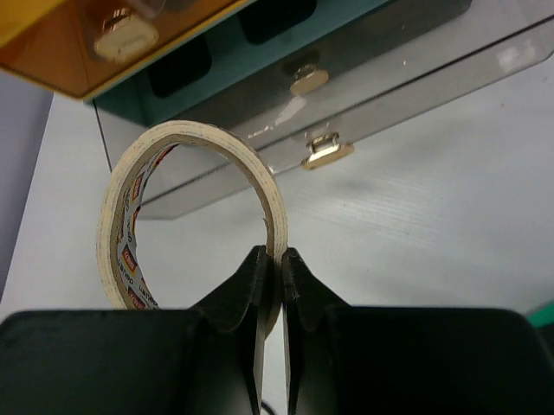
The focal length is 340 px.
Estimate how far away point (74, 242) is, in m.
0.48
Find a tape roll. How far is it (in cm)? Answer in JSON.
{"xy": [127, 291], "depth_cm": 14.6}
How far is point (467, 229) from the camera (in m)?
0.32
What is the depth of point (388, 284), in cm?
33.5
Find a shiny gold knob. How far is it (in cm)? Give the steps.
Pixel: (127, 36)
Endpoints: (105, 19), (140, 54)
Size in the image = sqrt((140 - 105)^2 + (54 - 19)^2) = 49 px
Real size ≈ 2.9 cm
Depth = focal length * real size / size in the image = 340 * 2.9 / 49 = 20.1 cm
